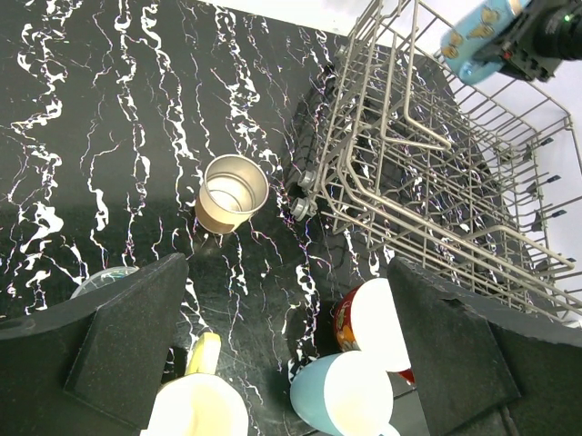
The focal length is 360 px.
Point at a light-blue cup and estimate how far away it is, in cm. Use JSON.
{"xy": [342, 391], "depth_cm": 36.0}
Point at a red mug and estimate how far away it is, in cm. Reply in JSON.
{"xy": [366, 326], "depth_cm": 41.4}
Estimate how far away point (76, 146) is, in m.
0.429
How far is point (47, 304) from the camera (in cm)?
35.4
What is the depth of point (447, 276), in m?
0.628
